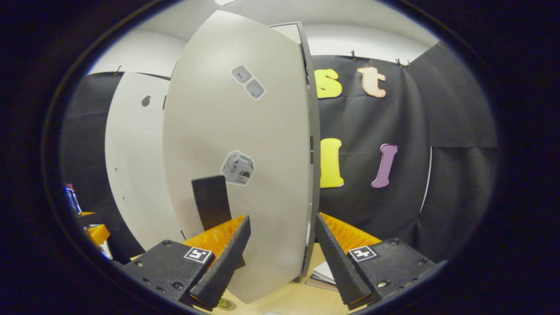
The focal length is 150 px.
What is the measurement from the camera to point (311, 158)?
11.1 centimetres

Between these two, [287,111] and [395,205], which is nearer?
[287,111]

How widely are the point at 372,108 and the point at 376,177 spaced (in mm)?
190

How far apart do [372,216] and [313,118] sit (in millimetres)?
365

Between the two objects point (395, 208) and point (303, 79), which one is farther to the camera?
point (395, 208)

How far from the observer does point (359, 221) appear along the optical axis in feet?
1.03

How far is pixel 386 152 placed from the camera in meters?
0.28

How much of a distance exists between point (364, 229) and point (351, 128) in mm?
318

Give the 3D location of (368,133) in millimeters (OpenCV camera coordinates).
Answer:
(210, -66, 295)

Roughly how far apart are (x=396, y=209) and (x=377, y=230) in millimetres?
92

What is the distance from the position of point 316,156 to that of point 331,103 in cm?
28.2

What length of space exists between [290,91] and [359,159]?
27.2 cm

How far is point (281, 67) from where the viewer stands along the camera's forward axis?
10.5cm

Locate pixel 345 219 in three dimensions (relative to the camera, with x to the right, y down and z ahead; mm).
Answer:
(173, 185, 323)

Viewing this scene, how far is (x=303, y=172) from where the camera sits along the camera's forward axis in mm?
113

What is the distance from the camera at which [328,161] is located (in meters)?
0.32

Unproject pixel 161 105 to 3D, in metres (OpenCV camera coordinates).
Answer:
(-0.178, -0.090, 0.151)

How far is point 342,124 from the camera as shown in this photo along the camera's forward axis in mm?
318

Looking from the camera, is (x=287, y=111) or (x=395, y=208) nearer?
(x=287, y=111)

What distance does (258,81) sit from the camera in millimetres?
109

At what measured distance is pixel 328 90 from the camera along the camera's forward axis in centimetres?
32.5
